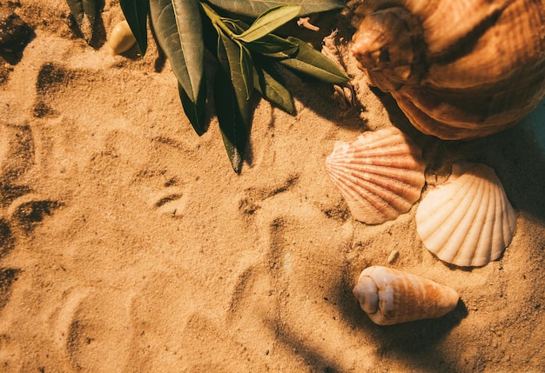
Input: How far away does the spot at (437, 260) sit from the point where this was shot?
(1) 15.3 centimetres (2) 5.1 centimetres (3) 8.8 centimetres (4) 26.6 centimetres
Output: (4)
Input: How far away does the green leaf at (231, 120) sit from the point where this was shot?
(1) 13.0 centimetres (2) 25.8 centimetres (3) 3.3 centimetres (4) 6.5 centimetres
Output: (2)
Input: How far away does the seashell at (401, 296) sit from the point where this was shot?
(1) 15.4 centimetres (2) 25.1 centimetres (3) 5.8 centimetres (4) 9.5 centimetres
Output: (2)
